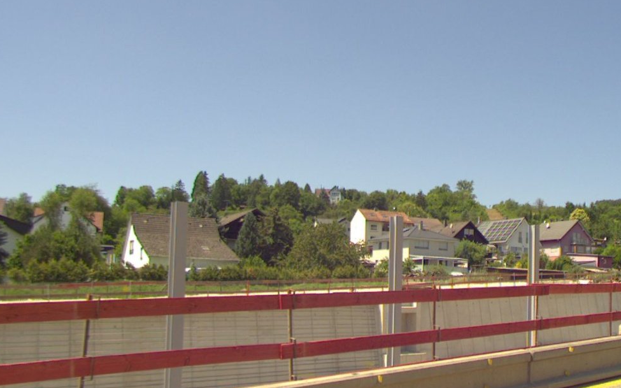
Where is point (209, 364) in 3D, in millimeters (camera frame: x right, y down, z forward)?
(-5228, 8626, 33509)

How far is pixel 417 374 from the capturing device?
3960 cm

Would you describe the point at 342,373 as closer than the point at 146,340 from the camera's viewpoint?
No

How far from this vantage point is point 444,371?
40956 mm

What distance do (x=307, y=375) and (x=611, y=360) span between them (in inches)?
1182

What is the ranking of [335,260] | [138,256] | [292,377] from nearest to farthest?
[292,377] → [138,256] → [335,260]

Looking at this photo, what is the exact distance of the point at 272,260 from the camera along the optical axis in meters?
77.8

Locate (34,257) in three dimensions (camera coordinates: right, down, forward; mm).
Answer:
(-25674, 5944, 63243)

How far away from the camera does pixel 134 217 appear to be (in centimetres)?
7356

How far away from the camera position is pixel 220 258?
223 ft

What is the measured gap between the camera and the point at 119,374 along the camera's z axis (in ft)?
102

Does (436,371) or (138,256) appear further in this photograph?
(138,256)

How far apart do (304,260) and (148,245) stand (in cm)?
1751

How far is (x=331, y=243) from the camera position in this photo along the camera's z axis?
76577mm

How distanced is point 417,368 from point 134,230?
42009 millimetres

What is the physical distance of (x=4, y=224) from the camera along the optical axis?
82495 mm

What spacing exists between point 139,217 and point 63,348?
44.5 m

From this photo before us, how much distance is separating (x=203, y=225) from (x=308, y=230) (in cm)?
1236

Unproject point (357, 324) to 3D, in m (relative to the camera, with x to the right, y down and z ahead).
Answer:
(3.00, 7.87, 39.11)

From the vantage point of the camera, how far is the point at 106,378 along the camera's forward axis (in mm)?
30707

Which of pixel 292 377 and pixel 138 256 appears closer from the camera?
pixel 292 377

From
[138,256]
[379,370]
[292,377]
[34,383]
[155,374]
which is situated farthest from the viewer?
[138,256]

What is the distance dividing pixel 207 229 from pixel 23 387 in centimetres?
4755
